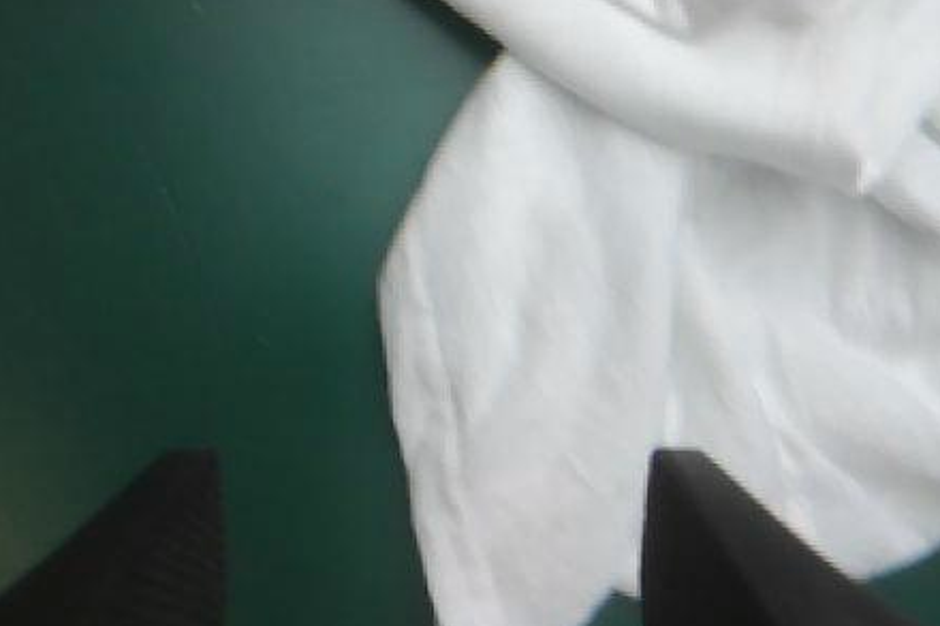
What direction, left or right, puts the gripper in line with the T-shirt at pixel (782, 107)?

From the hand's current position, the T-shirt at pixel (782, 107) is to the right.

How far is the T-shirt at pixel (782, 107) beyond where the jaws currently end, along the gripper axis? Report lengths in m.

The along-axis distance from the fingertips to the T-shirt at pixel (782, 107) works out to 0.188 meters.

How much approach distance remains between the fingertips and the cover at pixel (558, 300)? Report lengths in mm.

The gripper's remaining advance to be level with the cover at pixel (558, 300) is 177 millimeters.

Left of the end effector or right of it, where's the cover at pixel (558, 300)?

To bring the tool in line with the cover at pixel (558, 300), nudge it right.

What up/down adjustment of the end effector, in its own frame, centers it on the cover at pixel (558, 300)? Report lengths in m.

The TCP, moving up or down in the gripper frame to center on the cover at pixel (558, 300), needs to go 0.050 meters down.

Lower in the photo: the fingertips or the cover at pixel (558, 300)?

In the photo, the fingertips appear lower than the cover at pixel (558, 300).

